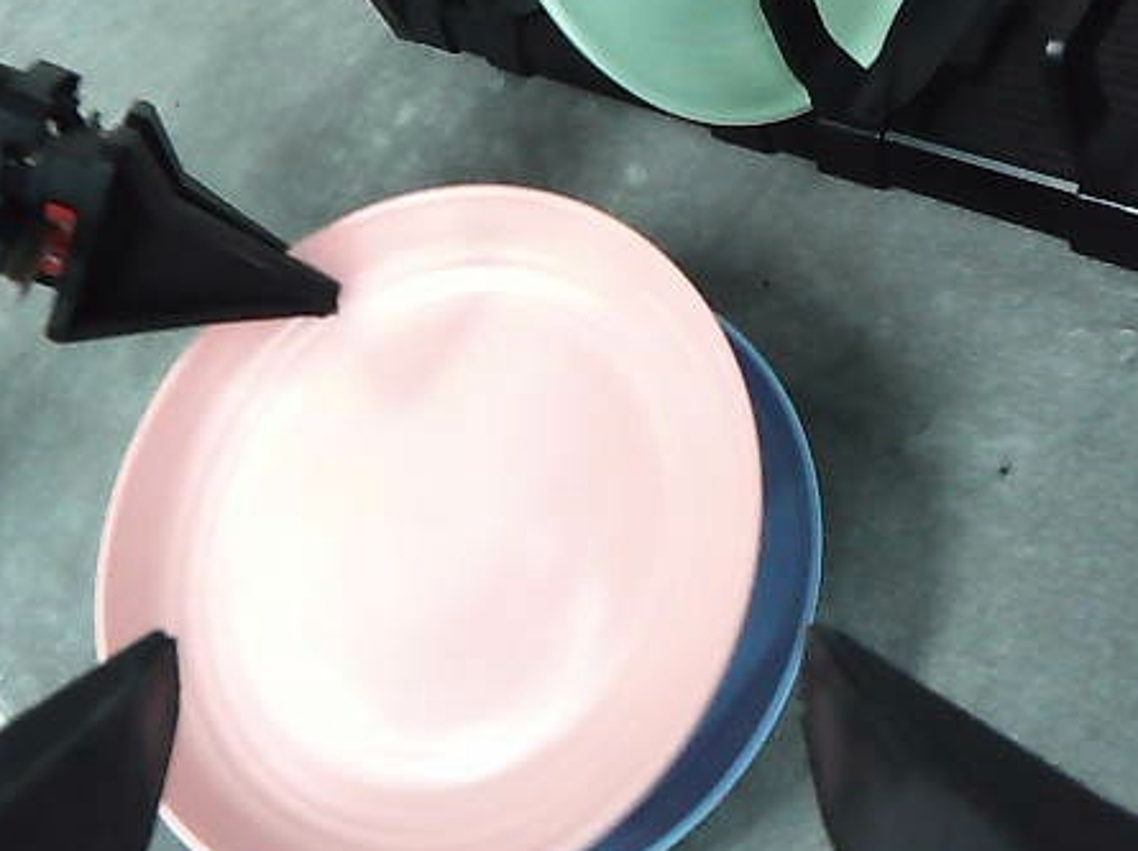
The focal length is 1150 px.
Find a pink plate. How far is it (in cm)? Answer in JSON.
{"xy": [441, 527], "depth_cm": 33.7}
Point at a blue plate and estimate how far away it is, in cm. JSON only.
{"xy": [763, 668], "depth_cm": 29.9}
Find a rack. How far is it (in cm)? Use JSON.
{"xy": [1075, 75], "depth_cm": 28.3}
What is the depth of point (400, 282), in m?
0.359
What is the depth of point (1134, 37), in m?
0.343
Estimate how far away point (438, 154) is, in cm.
47.4
